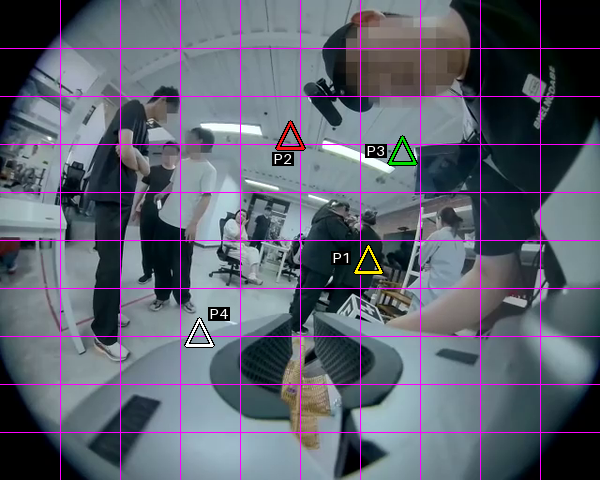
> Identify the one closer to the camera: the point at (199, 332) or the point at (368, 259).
point at (199, 332)
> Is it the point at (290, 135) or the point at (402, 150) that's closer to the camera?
point at (402, 150)
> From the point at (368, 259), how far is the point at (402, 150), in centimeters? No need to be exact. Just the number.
195
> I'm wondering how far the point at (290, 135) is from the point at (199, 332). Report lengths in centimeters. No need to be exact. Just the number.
321
